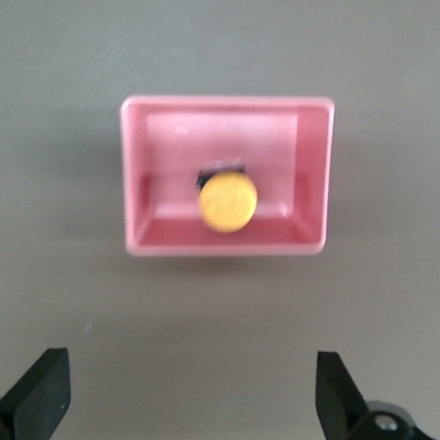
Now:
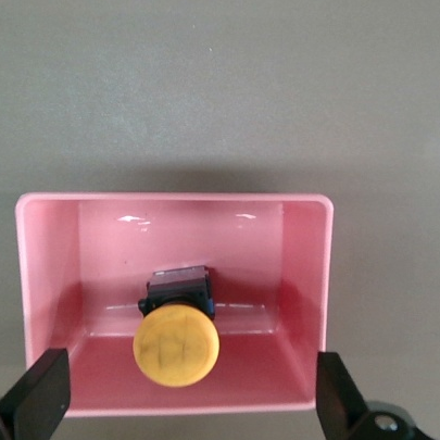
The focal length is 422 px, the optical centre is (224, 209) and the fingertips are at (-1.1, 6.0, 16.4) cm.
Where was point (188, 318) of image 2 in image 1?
[236, 180]
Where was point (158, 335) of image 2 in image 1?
[216, 192]
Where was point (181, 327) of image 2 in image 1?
[232, 186]
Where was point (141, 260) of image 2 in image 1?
[194, 157]
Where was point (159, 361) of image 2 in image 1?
[216, 210]
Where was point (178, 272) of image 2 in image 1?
[221, 164]
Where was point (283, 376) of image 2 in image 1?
[297, 236]
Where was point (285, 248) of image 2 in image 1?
[298, 146]
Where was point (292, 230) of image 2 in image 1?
[304, 130]
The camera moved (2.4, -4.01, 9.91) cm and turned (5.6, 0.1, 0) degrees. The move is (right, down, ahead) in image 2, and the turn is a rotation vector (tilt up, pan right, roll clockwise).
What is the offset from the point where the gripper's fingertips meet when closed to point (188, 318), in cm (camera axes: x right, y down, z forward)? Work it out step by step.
Same point in image 1: (236, 180)
Lens distortion: small
Without the rotation = (236, 180) rotated by (-5.6, -0.1, 0) degrees = (235, 221)
Parallax in y = 221 - 318 = -97 px
Pixels from centre = 221 - 209 = 12 px
Depth = (focal length * move down - pixels from centre * move ahead) / parallax = (422 * (-4.01) - 12 * 9.91) / (-97) = (-1692.22 - 118.92) / (-97) = -1811.14 / (-97) = 18.7 cm
Right of the camera = (x - centre x) * depth / focal length = (188 - 224) * 18.7 / 422 = -1.6 cm
Down from the camera = (y - centre y) * depth / focal length = (318 - 209) * 18.7 / 422 = 4.8 cm
Offset = (right, down, depth) - fingertips = (-1.6, 4.8, 18.7) - (-1.1, 6.0, 16.4) = (-0.5, -1.2, 2.3) cm
Between the fingers? no
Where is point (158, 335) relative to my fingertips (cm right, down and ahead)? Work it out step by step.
Same point in image 1: (216, 192)
Lens distortion: small
Without the rotation = (216, 192) rotated by (-5.6, -0.1, 0) degrees = (215, 233)
Parallax in y = 233 - 335 = -102 px
Pixels from centre = 233 - 209 = 24 px
Depth = (focal length * move down - pixels from centre * move ahead) / parallax = (422 * (-4.01) - 24 * 9.91) / (-102) = (-1692.22 - 237.84) / (-102) = -1930.06 / (-102) = 18.9 cm
Right of the camera = (x - centre x) * depth / focal length = (158 - 224) * 18.9 / 422 = -3.0 cm
Down from the camera = (y - centre y) * depth / focal length = (335 - 209) * 18.9 / 422 = 5.6 cm
Offset = (right, down, depth) - fingertips = (-3.0, 5.6, 18.9) - (-1.1, 6.0, 16.4) = (-1.9, -0.4, 2.5) cm
Between the fingers? no
